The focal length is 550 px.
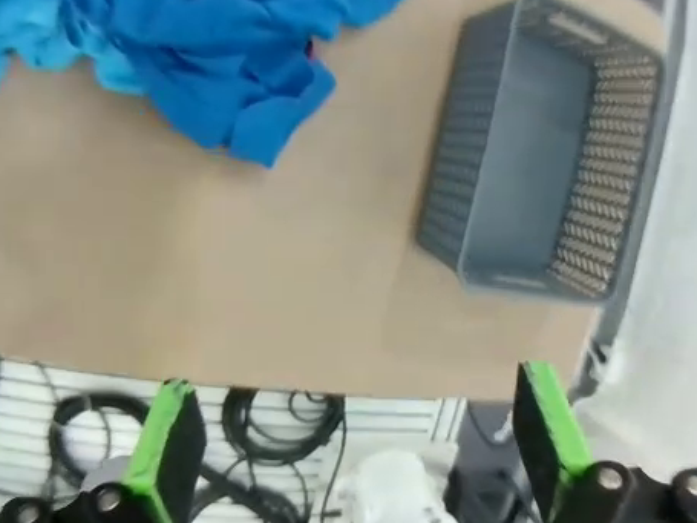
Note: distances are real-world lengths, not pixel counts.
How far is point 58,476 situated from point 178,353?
35.2cm

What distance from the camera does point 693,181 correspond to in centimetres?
164.1

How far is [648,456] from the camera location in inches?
62.11

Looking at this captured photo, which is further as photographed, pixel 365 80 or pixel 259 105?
pixel 365 80

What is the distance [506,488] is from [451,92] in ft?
5.871

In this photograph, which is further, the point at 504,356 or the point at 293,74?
the point at 504,356

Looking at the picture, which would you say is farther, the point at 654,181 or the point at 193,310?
the point at 654,181

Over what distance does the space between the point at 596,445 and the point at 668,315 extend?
0.518m

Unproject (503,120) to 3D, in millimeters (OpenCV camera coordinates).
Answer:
(184, -169, 635)

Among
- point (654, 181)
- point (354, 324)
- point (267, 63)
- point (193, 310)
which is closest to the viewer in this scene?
point (267, 63)

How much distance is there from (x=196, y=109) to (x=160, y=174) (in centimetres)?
9.3

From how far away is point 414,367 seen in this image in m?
0.684

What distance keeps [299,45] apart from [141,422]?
0.553 meters

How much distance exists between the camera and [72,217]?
52.3 centimetres

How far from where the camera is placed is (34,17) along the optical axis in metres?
0.395

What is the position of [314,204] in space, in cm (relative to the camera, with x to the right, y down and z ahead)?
(-3.6, -6.1, 59.5)

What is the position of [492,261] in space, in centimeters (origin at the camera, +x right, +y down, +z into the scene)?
(17.7, 0.0, 67.2)

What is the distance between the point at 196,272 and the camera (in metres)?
0.576

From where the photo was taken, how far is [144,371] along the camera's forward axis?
58.5 centimetres

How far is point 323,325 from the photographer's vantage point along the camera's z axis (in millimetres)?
633

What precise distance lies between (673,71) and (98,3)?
6.586ft

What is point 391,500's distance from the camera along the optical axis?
2.521ft

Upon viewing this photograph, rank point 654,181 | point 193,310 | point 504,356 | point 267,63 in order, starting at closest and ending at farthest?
point 267,63
point 193,310
point 504,356
point 654,181
